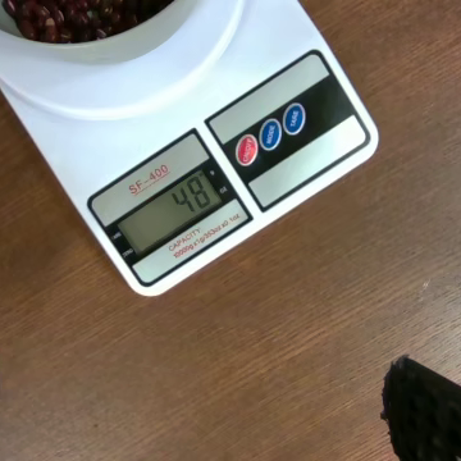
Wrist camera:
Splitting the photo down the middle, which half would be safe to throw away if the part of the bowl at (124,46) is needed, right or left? right
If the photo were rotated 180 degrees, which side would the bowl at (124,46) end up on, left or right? right
